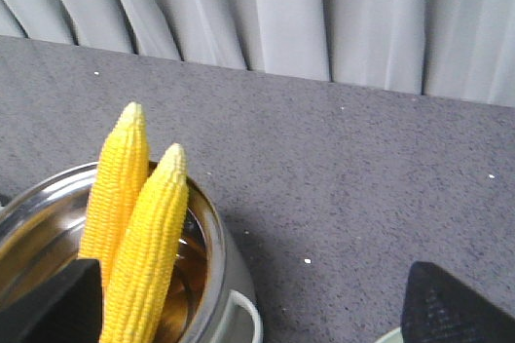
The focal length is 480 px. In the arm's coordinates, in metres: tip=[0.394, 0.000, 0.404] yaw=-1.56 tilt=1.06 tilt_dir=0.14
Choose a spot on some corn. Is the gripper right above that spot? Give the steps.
Corn: pixel (146, 255)
Going straight down, the gripper lands: below the image
Error right in the image ≈ -0.134 m
Error up in the image ≈ 0.143 m
Image right, in the arm's axes = (cos(yaw), sin(yaw)) = (cos(-1.56), sin(-1.56)) = (0.011, -1.000)
Image up, in the arm's axes = (-sin(yaw), cos(yaw)) = (1.000, 0.011)
Move = error right * image right + error up * image up = -0.134 * (0.011, -1.000) + 0.143 * (1.000, 0.011) = (0.142, 0.136) m
Goal = tip + move = (0.394, 0.000) + (0.142, 0.136) = (0.536, 0.136) m
Distance to move = sqrt(0.142^2 + 0.136^2) = 0.197 m
Lined up (within 0.02 m)? 0.197 >= 0.02, so no
